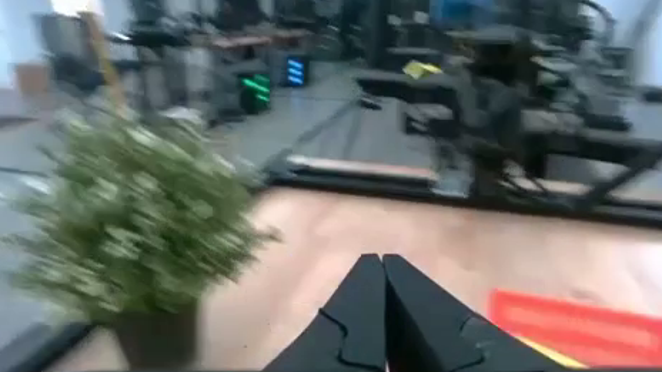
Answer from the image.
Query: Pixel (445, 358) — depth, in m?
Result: About 0.061 meters.
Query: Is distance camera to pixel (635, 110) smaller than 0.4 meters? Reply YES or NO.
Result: NO.
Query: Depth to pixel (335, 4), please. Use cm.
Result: About 529.0 centimeters.
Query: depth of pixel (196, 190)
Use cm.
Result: About 32.0 centimeters.
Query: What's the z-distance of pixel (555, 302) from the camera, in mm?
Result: About 398 millimeters.
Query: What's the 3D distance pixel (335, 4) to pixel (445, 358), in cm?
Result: About 562.8 centimeters.
